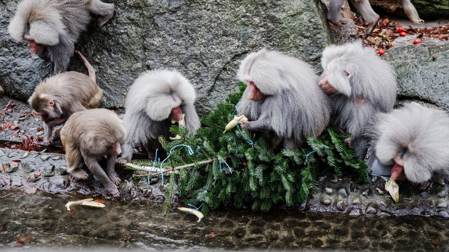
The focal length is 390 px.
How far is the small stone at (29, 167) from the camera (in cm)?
508.2
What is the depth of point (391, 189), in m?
4.539
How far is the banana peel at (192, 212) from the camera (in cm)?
447.3
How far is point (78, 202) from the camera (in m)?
4.559
